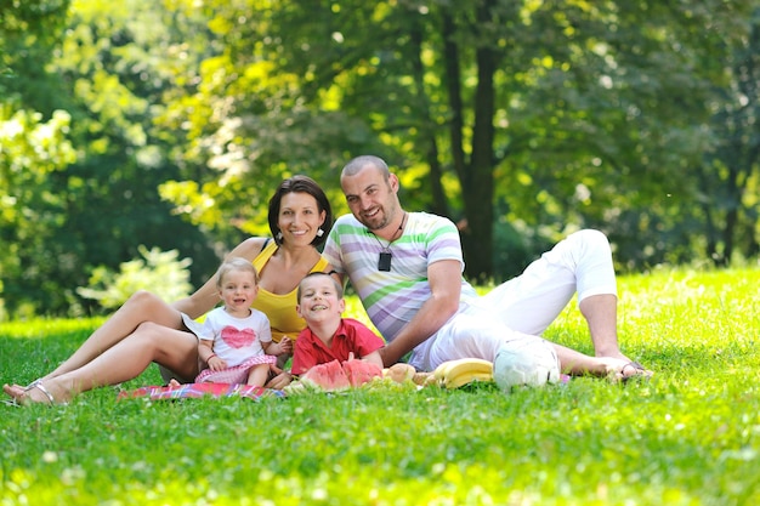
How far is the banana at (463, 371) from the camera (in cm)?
1022.7
